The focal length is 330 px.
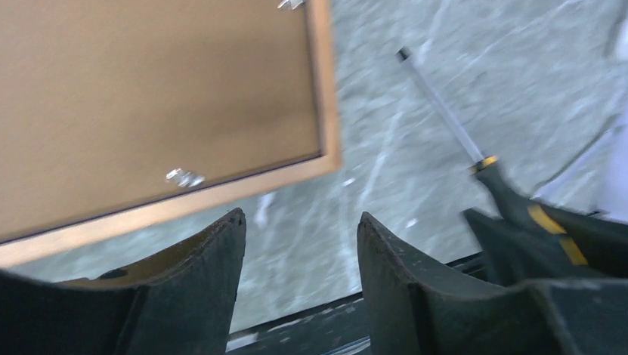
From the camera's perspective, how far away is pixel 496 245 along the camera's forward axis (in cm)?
21.1

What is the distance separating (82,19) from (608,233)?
1.066 ft

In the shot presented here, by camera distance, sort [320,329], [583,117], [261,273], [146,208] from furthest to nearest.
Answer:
1. [583,117]
2. [320,329]
3. [261,273]
4. [146,208]

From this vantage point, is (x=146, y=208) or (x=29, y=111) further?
(x=146, y=208)

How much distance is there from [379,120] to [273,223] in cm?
13.5

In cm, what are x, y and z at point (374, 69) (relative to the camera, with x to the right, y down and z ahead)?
(5.3, -9.4, 28.5)

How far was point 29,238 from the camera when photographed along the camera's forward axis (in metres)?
0.20

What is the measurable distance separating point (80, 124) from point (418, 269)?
0.21 metres

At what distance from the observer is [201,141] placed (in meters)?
0.23

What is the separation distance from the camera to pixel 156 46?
0.20 metres

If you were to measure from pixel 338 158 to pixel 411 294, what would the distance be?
0.21m

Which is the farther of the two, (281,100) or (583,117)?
(583,117)

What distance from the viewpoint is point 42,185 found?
0.637ft

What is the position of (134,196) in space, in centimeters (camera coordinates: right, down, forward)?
(-12.1, 1.3, 22.0)

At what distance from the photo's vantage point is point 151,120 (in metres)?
0.21

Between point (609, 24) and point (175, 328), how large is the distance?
595mm

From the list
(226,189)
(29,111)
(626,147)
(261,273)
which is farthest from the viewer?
(626,147)

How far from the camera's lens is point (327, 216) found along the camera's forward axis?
0.31m

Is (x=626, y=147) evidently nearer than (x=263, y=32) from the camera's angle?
No

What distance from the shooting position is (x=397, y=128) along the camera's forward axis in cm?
31.5

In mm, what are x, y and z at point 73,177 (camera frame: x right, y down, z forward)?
(-149, 0, 200)

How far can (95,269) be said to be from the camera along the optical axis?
0.759ft

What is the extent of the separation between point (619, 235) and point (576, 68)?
337mm
